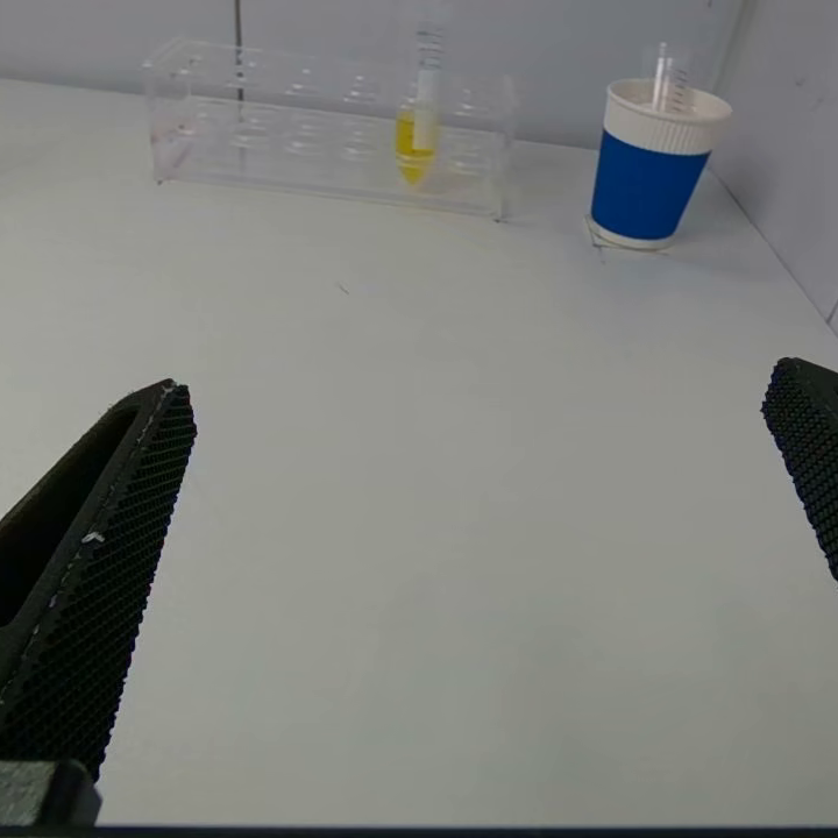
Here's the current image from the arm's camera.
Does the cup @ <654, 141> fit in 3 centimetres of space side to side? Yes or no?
No
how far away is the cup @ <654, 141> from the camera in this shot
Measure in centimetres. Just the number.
45.6
